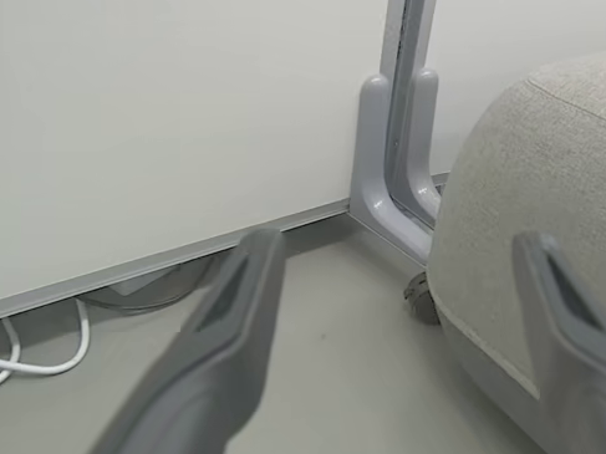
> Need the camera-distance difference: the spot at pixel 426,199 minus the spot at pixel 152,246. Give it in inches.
Roughly 5 inches.
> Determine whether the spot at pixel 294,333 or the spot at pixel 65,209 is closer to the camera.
The spot at pixel 65,209.
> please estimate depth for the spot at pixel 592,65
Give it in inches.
Roughly 17 inches.
